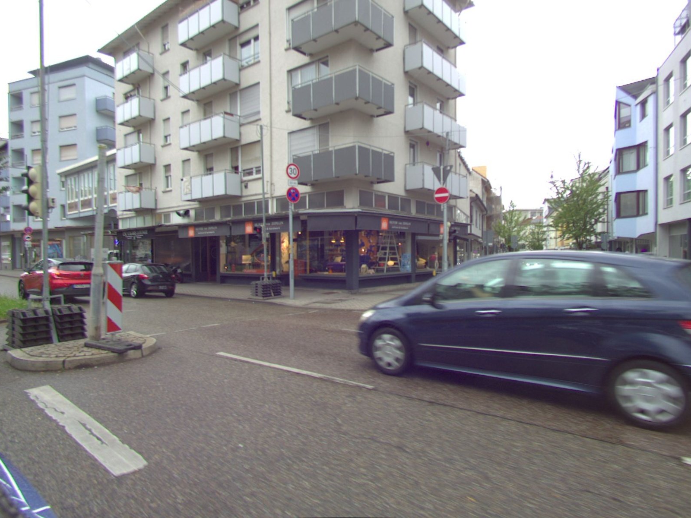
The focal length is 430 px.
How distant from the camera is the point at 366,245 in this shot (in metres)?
21.3

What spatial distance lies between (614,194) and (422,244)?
20197 mm

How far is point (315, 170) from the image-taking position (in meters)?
17.5

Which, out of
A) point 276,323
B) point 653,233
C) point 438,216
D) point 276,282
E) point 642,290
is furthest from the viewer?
point 653,233

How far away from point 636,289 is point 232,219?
2045 cm

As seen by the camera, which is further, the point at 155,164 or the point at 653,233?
the point at 653,233

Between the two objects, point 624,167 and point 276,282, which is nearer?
point 276,282

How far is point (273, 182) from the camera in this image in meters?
20.6

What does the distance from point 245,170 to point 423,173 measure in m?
9.06

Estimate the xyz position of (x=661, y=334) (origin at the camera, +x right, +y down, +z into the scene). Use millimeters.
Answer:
(2717, 629, 3694)

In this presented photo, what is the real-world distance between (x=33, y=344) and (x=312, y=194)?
1337 centimetres

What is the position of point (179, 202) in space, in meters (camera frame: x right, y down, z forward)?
(-9.99, -3.32, 25.92)

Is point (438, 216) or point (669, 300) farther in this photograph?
point (438, 216)

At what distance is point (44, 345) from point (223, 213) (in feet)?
56.8

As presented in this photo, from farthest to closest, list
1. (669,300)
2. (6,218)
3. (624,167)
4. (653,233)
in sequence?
1. (6,218)
2. (624,167)
3. (653,233)
4. (669,300)

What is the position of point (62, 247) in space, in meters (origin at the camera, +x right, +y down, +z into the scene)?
(-27.35, -1.10, 41.77)

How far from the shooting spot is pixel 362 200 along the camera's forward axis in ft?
60.2

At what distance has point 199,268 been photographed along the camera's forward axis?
2531 cm

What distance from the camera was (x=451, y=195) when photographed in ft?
51.1

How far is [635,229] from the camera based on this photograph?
3205 centimetres

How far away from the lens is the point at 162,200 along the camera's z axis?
89.2 feet

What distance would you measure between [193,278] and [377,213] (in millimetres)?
13109

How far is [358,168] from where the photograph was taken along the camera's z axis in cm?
1626
